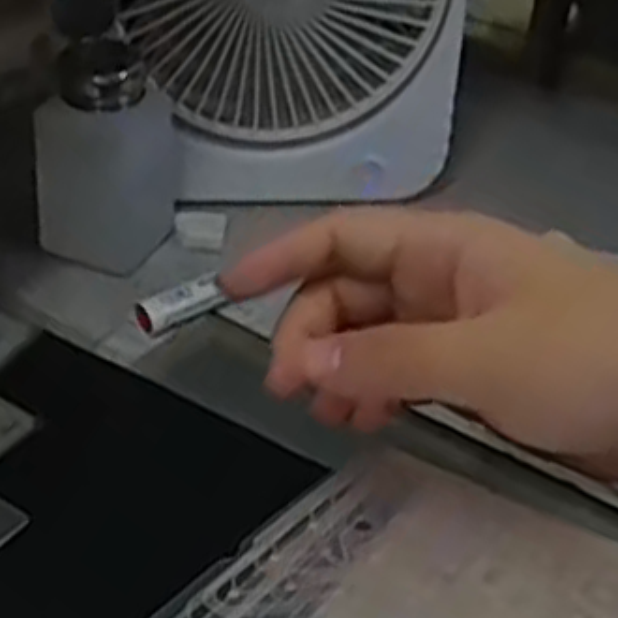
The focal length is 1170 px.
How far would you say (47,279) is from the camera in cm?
57.2

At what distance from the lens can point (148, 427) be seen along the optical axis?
0.54 meters

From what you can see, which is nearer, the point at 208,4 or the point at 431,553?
the point at 431,553

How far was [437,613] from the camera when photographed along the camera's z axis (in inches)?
13.04

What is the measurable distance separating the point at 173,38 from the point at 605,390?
379mm

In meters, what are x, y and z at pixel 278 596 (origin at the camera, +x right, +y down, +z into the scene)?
(-0.009, 0.083, 0.336)

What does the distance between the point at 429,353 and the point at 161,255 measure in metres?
0.28

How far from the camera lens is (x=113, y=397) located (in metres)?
0.53

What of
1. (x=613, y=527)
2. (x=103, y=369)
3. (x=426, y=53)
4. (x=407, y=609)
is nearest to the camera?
(x=407, y=609)

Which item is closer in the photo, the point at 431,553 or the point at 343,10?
the point at 431,553

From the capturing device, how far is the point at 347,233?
1.218ft

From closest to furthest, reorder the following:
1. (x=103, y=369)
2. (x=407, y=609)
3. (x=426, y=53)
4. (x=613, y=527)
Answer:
(x=407, y=609), (x=613, y=527), (x=103, y=369), (x=426, y=53)

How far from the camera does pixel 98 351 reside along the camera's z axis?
20.61 inches

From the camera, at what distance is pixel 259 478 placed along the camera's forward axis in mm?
531

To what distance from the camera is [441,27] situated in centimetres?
58.2

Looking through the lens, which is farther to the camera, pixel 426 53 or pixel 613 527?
pixel 426 53

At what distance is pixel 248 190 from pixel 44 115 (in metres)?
0.13

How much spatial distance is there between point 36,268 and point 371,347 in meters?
0.28

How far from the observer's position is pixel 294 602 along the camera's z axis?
0.33 metres

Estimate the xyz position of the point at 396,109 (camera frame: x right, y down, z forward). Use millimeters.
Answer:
(44, -103, 618)

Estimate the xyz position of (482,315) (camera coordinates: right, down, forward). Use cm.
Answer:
(5.0, 0.2, 35.0)

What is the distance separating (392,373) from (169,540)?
0.25 meters

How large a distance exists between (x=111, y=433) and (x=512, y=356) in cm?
25.5
